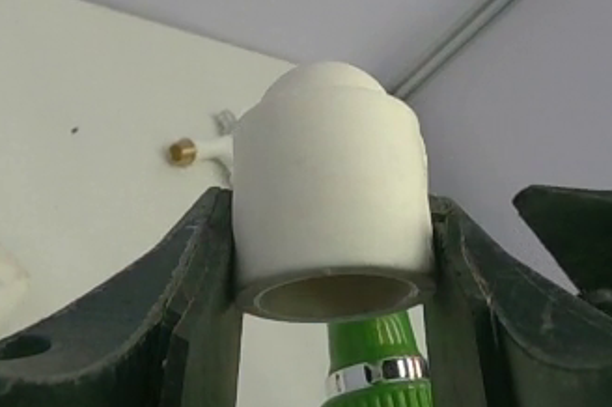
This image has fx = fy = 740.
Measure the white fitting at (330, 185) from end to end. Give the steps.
Physical size ≈ 4.6 cm
Endpoints: (326, 63), (335, 319)
Apparent size = sqrt((335 - 326)^2 + (319 - 63)^2) = 256 px
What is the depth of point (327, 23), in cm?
93.0
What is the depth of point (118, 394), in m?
0.06
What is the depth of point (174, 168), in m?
0.66
